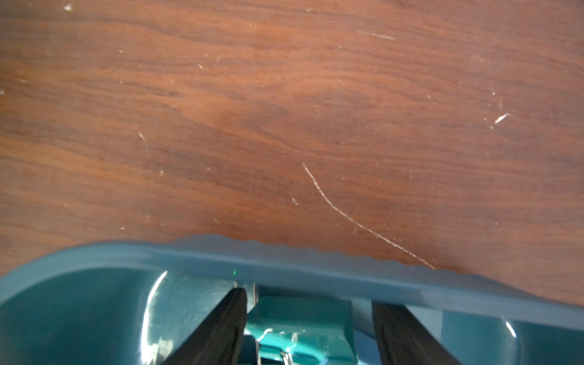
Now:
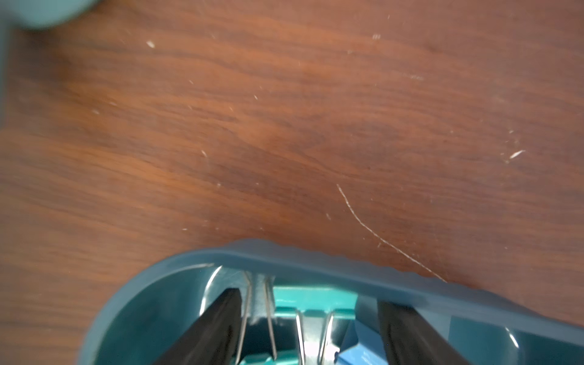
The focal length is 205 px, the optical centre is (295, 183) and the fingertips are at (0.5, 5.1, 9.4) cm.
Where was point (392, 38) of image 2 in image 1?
out of view
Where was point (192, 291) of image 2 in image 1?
[129, 304]
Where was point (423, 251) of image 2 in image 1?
[405, 233]
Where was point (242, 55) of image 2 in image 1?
[181, 18]
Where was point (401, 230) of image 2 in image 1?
[380, 212]
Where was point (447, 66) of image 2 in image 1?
[420, 23]
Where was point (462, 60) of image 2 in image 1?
[436, 16]
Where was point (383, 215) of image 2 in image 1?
[358, 196]
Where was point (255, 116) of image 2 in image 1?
[201, 88]
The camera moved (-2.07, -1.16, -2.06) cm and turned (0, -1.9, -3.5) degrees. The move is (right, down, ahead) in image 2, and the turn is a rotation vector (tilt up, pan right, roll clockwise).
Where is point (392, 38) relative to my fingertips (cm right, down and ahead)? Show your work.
Match in image 1: out of view, so can't triangulate
Depth: about 15.1 cm
Right of the camera: about 7.1 cm
Down from the camera: about -10.0 cm
From the fingertips = (right, down, depth) - fingertips = (7.1, -10.0, 15.1) - (0.5, 5.1, 9.4) = (6.6, -15.1, 5.7) cm
Would the fingertips close on that exact spot? no
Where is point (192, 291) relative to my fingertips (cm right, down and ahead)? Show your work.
Match in image 1: (129, 304)
Lens distortion: small
Without the rotation = (129, 304) rotated by (0, 1.9, 3.5) degrees = (133, 291)
Disparity in x = 133 - 192 = -59 px
Pixels from centre = 133 - 295 = -162 px
Depth = (focal length * move right - pixels from centre * move ahead) / disparity = (205 * (-2.07) - (-162) * (-2.06)) / (-59) = (-424.35 - 333.72) / (-59) = -758.07 / (-59) = 12.8 cm
Right of the camera: about -6.5 cm
Down from the camera: about 6.3 cm
From the fingertips = (right, down, depth) - fingertips = (-6.5, 6.3, 12.8) - (0.5, 5.1, 9.4) = (-7.0, 1.2, 3.4) cm
Would the fingertips close on that exact spot? no
